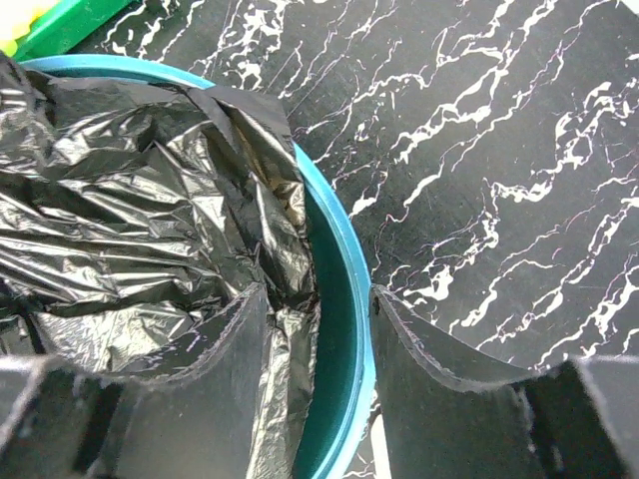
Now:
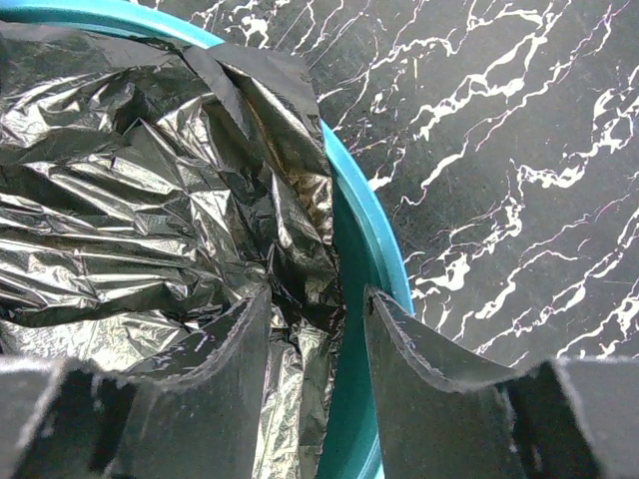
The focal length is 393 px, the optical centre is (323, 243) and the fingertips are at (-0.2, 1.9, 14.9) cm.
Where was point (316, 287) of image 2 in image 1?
[295, 277]
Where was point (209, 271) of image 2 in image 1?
[209, 269]
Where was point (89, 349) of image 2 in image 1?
[110, 338]
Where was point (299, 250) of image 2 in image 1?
[280, 246]
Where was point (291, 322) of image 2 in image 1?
[276, 309]
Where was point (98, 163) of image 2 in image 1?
[120, 180]
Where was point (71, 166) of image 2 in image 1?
[99, 184]
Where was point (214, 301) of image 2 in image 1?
[214, 294]
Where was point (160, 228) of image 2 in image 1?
[169, 231]
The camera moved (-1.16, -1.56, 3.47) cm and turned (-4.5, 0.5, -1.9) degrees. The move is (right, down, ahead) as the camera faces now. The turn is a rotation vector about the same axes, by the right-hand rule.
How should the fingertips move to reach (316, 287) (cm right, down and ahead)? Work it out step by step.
Same point in image 1: (295, 277)
Lens distortion: small
With the camera's turn undone = (295, 277) rotated by (4.5, -0.5, 1.9) degrees = (291, 245)
Disparity in y = 245 - 287 = -42 px
Pixels from centre = 245 - 243 = 2 px
Depth = (focal length * move down - pixels from centre * move ahead) / disparity = (393 * (-1.56) - 2 * 3.47) / (-42) = (-613.08 - 6.94) / (-42) = -620.02 / (-42) = 14.8 cm
Right of the camera = (x - centre x) * depth / focal length = (316 - 323) * 14.8 / 393 = -0.3 cm
Down from the camera = (y - centre y) * depth / focal length = (287 - 243) * 14.8 / 393 = 1.7 cm
Offset = (right, down, depth) - fingertips = (-0.3, 1.7, 14.8) - (-0.2, 1.9, 14.9) = (-0.1, -0.2, -0.1) cm
If I closed now, would that point be between the fingertips? yes
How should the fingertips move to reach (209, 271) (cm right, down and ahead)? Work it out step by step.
Same point in image 1: (209, 269)
Lens distortion: small
With the camera's turn undone = (209, 269) rotated by (4.5, -0.5, 1.9) degrees = (205, 234)
Disparity in y = 234 - 271 = -37 px
Pixels from centre = 234 - 243 = -9 px
Depth = (focal length * move down - pixels from centre * move ahead) / disparity = (393 * (-1.56) - (-9) * 3.47) / (-37) = (-613.08 - (-31.23)) / (-37) = -581.85 / (-37) = 15.7 cm
Right of the camera = (x - centre x) * depth / focal length = (209 - 323) * 15.7 / 393 = -4.6 cm
Down from the camera = (y - centre y) * depth / focal length = (271 - 243) * 15.7 / 393 = 1.1 cm
Offset = (right, down, depth) - fingertips = (-4.6, 1.1, 15.7) - (-0.2, 1.9, 14.9) = (-4.4, -0.8, 0.8) cm
If I closed now, would that point be between the fingertips? maybe
